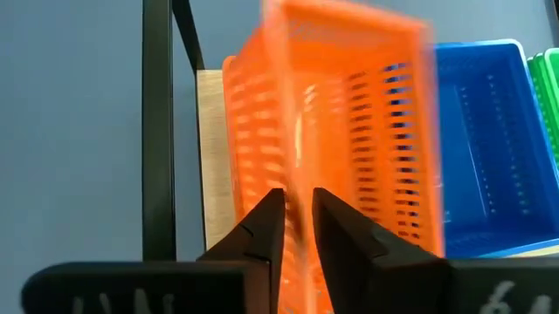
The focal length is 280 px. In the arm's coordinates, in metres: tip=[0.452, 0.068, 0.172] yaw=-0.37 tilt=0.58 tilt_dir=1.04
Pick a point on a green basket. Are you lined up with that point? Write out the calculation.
Green basket: at (544, 61)
Where the gripper would land: (303, 207)
Offset right in the picture ≈ 0.217 m
Offset up in the picture ≈ 0.123 m
Picture right, in the arm's axes = (cos(yaw), sin(yaw)) = (cos(-0.37), sin(-0.37)) = (0.932, -0.362)
Picture up, in the arm's axes = (-sin(yaw), cos(yaw)) = (0.362, 0.932)
Move = offset right × picture right + offset up × picture up = 0.217 × (0.932, -0.362) + 0.123 × (0.362, 0.932) = (0.247, 0.036) m
Goal = tip + move = (0.452, 0.068) + (0.247, 0.036) = (0.699, 0.104) m
Length of the move = √(0.247² + 0.036²) = 0.250 m
Lined up (within 0.02 m)? 0.250 ≥ 0.02, so no
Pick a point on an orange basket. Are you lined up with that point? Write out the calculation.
Orange basket: at (328, 78)
Where the gripper would land: (303, 207)
Offset right in the picture ≈ 0.033 m
Offset up in the picture ≈ 0.094 m
Picture right, in the arm's axes = (cos(yaw), sin(yaw)) = (cos(-0.37), sin(-0.37)) = (0.932, -0.362)
Picture up, in the arm's axes = (-sin(yaw), cos(yaw)) = (0.362, 0.932)
Move = offset right × picture right + offset up × picture up = 0.033 × (0.932, -0.362) + 0.094 × (0.362, 0.932) = (0.065, 0.076) m
Goal = tip + move = (0.452, 0.068) + (0.065, 0.076) = (0.517, 0.144) m
Length of the move = √(0.065² + 0.076²) = 0.100 m
Lined up (within 0.02 m)? 0.100 ≥ 0.02, so no
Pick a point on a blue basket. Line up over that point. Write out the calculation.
Blue basket: at (500, 174)
Where the gripper would land: (303, 207)
Offset right in the picture ≈ 0.196 m
Offset up in the picture ≈ 0.034 m
Picture right, in the arm's axes = (cos(yaw), sin(yaw)) = (cos(-0.37), sin(-0.37)) = (0.932, -0.362)
Picture up, in the arm's axes = (-sin(yaw), cos(yaw)) = (0.362, 0.932)
Move = offset right × picture right + offset up × picture up = 0.196 × (0.932, -0.362) + 0.034 × (0.362, 0.932) = (0.195, -0.039) m
Goal = tip + move = (0.452, 0.068) + (0.195, -0.039) = (0.647, 0.029) m
Length of the move = √(0.195² + (-0.039)²) = 0.199 m
Already lined up (within 0.02 m)? 0.199 ≥ 0.02, so no
